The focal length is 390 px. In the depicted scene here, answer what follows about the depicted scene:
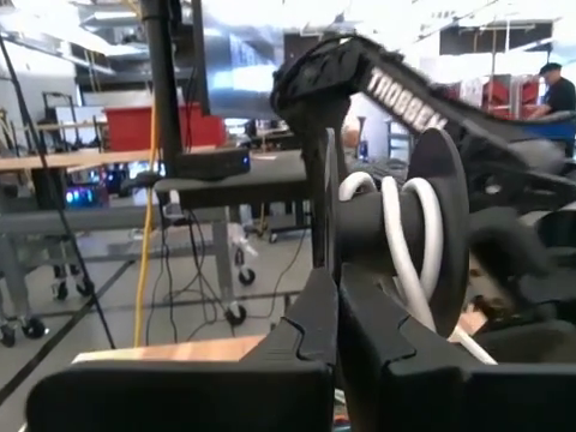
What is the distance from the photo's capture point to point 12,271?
2118 mm

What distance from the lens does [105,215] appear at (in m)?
2.029

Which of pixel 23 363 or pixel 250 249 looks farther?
pixel 250 249

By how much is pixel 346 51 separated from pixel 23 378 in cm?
214.3

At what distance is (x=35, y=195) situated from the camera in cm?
228.7

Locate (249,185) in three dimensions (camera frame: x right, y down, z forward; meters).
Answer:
(-0.079, -0.063, 0.802)

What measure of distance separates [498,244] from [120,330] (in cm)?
235.3

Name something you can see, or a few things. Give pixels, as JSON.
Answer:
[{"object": "black spool", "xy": [417, 234]}]

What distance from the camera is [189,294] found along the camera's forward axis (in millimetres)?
2497

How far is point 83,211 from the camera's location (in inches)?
80.49

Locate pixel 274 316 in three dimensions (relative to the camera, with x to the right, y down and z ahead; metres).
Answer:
(-0.076, 0.568, 2.201)

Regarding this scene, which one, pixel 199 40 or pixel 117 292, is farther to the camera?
pixel 117 292

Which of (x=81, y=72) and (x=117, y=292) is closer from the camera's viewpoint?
(x=117, y=292)

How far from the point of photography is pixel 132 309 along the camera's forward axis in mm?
2434

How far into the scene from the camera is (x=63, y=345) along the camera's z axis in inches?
82.19

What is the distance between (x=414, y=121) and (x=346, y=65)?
9.3cm

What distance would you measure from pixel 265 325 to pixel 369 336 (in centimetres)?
212.9

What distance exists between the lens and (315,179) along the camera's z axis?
44.2 centimetres
